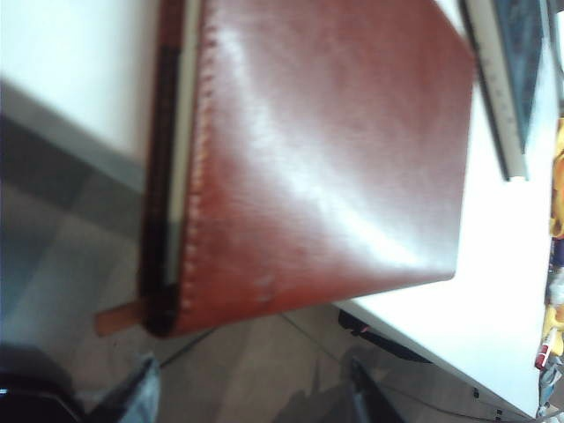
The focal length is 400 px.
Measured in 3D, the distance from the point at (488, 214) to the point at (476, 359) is 15 centimeters.
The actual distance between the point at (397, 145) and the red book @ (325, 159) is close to 6 centimeters.
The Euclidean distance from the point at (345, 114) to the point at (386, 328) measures 15 centimeters.
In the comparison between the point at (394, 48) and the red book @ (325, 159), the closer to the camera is the red book @ (325, 159).
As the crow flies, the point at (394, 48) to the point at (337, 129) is 6 centimeters.
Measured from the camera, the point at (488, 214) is 41 centimeters away.
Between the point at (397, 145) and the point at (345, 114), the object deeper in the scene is the point at (397, 145).
